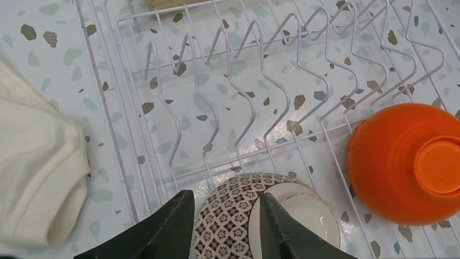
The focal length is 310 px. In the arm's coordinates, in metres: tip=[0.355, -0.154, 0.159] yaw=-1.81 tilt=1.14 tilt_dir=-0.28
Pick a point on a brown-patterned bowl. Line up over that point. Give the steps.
Brown-patterned bowl: pixel (226, 249)
Going straight down, the gripper lands at: (221, 212)
Error right in the image ≈ 0.004 m
Error up in the image ≈ -0.025 m
Image right, in the arm's axes = (cos(yaw), sin(yaw)) = (cos(-1.81), sin(-1.81)) = (-0.237, -0.972)
Image up, in the arm's axes = (-sin(yaw), cos(yaw)) = (0.972, -0.237)
Move = error right × image right + error up × image up = 0.004 × (-0.237, -0.972) + (-0.025) × (0.972, -0.237) = (-0.025, 0.002) m
Target = tip + move = (0.355, -0.154) + (-0.025, 0.002) = (0.330, -0.152) m
Distance to move = √((-0.025)² + 0.002²) = 0.025 m
Lined up to begin with (within 0.02 m)? 0.025 ≥ 0.02, so no
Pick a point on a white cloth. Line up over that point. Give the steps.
White cloth: pixel (25, 170)
Going straight down, the gripper lands at: (221, 212)
Error right in the image ≈ -0.156 m
Error up in the image ≈ 0.034 m
Image right, in the arm's axes = (cos(yaw), sin(yaw)) = (cos(-1.81), sin(-1.81)) = (-0.237, -0.972)
Image up, in the arm's axes = (-sin(yaw), cos(yaw)) = (0.972, -0.237)
Move = error right × image right + error up × image up = -0.156 × (-0.237, -0.972) + 0.034 × (0.972, -0.237) = (0.070, 0.144) m
Target = tip + move = (0.355, -0.154) + (0.070, 0.144) = (0.425, -0.010) m
Distance to move = √(0.070² + 0.144²) = 0.160 m
Lined up to begin with (within 0.02 m)? 0.160 ≥ 0.02, so no
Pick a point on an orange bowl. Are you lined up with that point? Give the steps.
Orange bowl: pixel (412, 163)
Going straight down, the gripper lands at: (221, 212)
Error right in the image ≈ 0.145 m
Error up in the image ≈ 0.037 m
Image right, in the arm's axes = (cos(yaw), sin(yaw)) = (cos(-1.81), sin(-1.81)) = (-0.237, -0.972)
Image up, in the arm's axes = (-sin(yaw), cos(yaw)) = (0.972, -0.237)
Move = error right × image right + error up × image up = 0.145 × (-0.237, -0.972) + 0.037 × (0.972, -0.237) = (0.002, -0.150) m
Target = tip + move = (0.355, -0.154) + (0.002, -0.150) = (0.357, -0.304) m
Distance to move = √(0.002² + (-0.150)²) = 0.150 m
Lined up (within 0.02 m)? 0.150 ≥ 0.02, so no
